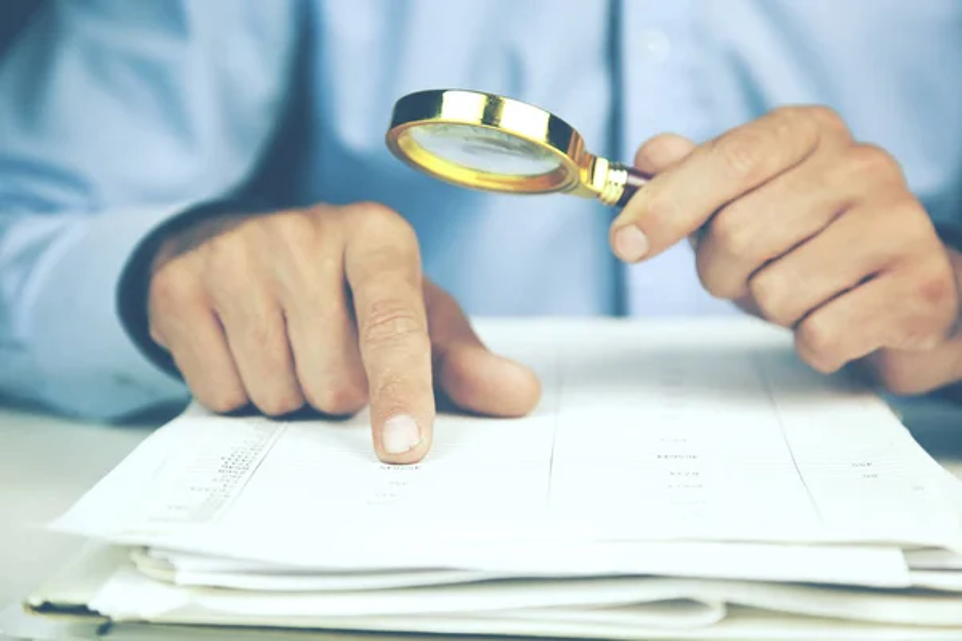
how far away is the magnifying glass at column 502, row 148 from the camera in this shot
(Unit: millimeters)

The magnifying glass at column 502, row 148 sits about 522 mm away.

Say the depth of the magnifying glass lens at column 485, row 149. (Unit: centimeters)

52.9 cm, roughly.

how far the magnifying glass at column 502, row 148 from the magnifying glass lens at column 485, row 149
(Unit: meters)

Somewhere around 0.009 m.

